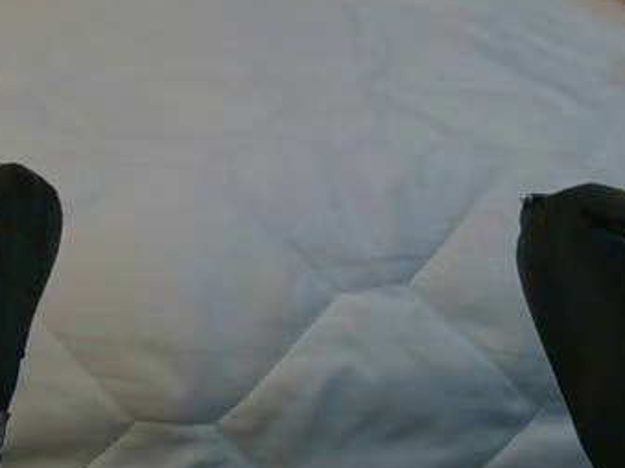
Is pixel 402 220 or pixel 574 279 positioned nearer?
pixel 574 279

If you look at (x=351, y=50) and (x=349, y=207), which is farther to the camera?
(x=351, y=50)

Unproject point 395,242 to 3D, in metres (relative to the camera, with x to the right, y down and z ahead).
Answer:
(0.039, 0.003, 0.368)

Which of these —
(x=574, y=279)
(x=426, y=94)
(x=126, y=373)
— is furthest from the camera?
(x=426, y=94)

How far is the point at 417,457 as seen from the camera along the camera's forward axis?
1.200 ft

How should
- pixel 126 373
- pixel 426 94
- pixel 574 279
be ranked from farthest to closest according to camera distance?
1. pixel 426 94
2. pixel 126 373
3. pixel 574 279

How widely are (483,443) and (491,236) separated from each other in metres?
0.095

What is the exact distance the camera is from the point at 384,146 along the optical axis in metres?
0.400

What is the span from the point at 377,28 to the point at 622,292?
1.367 ft

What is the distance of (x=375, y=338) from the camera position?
0.353m

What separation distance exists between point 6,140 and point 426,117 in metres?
0.232

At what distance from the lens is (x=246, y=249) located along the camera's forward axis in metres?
0.359

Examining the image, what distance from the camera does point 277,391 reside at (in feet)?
1.133

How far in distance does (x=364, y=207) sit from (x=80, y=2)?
270 millimetres

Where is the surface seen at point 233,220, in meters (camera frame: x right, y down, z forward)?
(-0.039, -0.007, 0.366)

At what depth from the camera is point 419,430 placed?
1.183ft

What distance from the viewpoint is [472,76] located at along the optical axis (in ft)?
1.445

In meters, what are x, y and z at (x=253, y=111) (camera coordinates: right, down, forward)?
(-0.033, -0.069, 0.418)

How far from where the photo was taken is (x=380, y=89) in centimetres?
43.1

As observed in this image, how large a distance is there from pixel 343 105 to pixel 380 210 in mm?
77

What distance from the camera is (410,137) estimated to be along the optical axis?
404mm

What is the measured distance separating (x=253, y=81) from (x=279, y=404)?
0.189 meters
